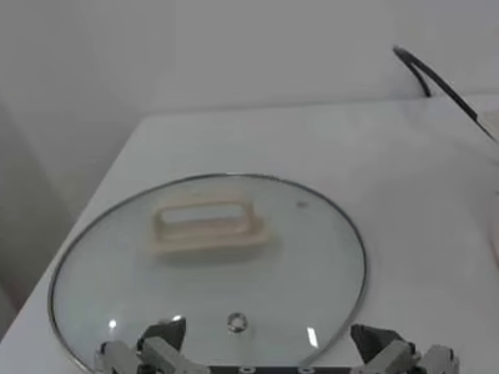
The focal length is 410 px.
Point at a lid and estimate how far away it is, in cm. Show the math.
Position in the image: (230, 252)
Opposite edges: (54, 274), (367, 267)
Apparent size = √((367 − 54)² + (274 − 267)²) = 313 px
True size ≈ 27.6 cm
Depth = focal length × true size / apparent size = 410 × 27.6 / 313 = 36.2 cm
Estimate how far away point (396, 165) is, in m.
0.480
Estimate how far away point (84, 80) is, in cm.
62.1
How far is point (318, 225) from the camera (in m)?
0.395
